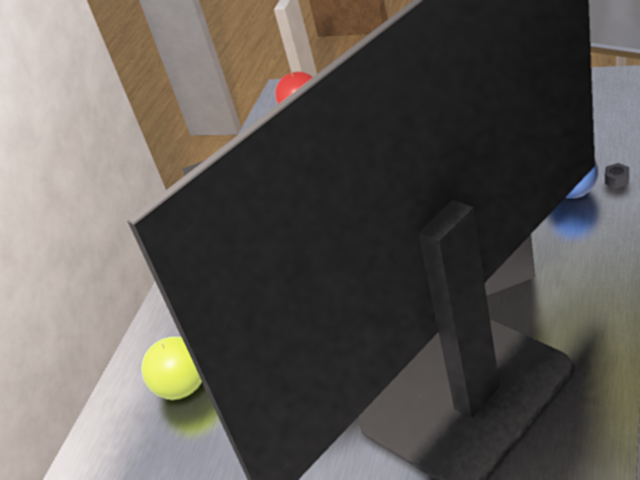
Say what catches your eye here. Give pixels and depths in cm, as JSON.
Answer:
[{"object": "monitor", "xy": [383, 241], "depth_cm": 85.9}]

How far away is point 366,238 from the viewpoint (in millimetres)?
838

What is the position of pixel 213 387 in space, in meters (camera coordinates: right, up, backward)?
(-0.086, -0.119, -0.752)

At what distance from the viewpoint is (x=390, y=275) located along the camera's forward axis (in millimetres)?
885

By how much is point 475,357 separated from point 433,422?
102 millimetres

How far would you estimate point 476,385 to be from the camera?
103.1 cm

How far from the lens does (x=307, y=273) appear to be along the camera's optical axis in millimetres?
793

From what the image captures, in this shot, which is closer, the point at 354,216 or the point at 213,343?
the point at 213,343

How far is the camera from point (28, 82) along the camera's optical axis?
159.3 centimetres

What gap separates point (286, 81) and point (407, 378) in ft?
2.147

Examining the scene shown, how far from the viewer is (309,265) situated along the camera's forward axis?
2.595ft

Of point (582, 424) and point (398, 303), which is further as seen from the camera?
point (582, 424)

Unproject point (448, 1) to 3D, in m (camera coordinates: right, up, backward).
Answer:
(0.112, 0.207, -0.812)

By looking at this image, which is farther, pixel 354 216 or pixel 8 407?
pixel 8 407

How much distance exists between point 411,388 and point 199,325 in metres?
0.447

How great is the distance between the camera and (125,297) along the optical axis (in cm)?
189.5

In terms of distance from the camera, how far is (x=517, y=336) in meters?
1.125

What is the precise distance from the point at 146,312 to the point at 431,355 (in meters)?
0.427
